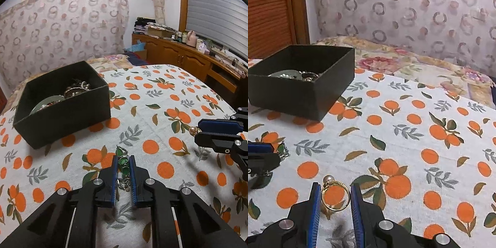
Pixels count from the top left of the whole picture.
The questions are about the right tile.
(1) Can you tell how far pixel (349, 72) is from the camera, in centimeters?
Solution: 28.1 cm
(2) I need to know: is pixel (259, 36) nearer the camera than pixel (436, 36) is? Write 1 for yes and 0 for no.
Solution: 1
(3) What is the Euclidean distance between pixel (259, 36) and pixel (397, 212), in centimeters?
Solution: 119.3 cm
